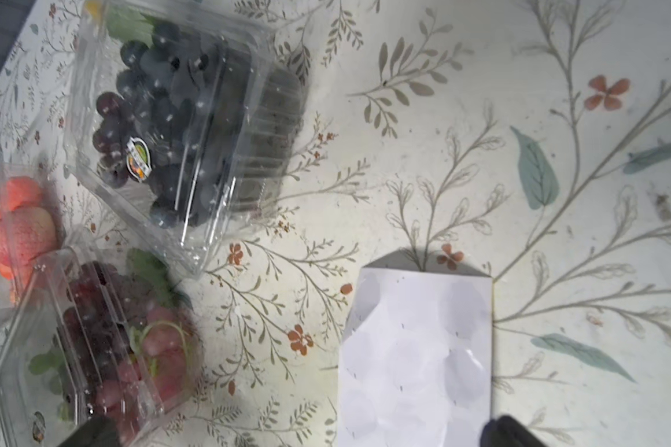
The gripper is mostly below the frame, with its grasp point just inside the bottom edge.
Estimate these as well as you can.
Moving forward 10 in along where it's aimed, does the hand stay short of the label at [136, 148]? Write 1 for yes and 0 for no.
0
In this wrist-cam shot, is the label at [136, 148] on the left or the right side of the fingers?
left
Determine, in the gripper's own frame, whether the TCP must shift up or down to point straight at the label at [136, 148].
up
